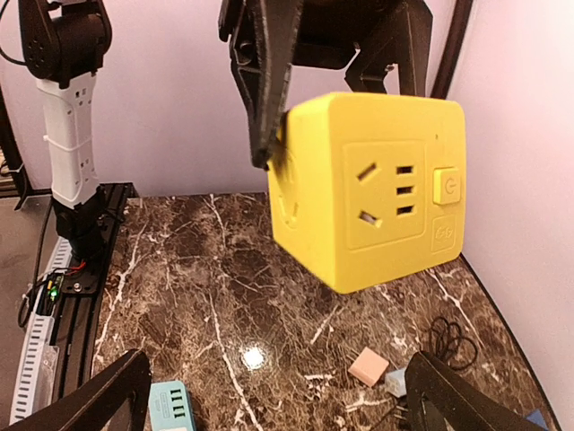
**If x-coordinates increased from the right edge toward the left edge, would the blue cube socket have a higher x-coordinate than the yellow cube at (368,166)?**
Yes.

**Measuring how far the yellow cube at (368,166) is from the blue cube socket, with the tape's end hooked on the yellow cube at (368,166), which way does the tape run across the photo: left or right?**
Left.

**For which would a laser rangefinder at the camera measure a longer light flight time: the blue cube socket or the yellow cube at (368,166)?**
The blue cube socket.

